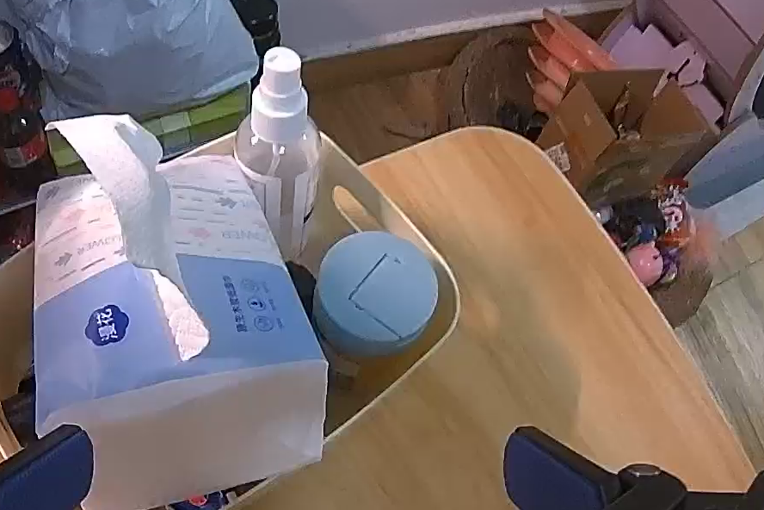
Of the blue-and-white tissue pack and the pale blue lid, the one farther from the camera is the pale blue lid.
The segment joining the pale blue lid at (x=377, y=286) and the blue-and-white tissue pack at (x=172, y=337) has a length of 9.0 cm.
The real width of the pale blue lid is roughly 4.5 cm.
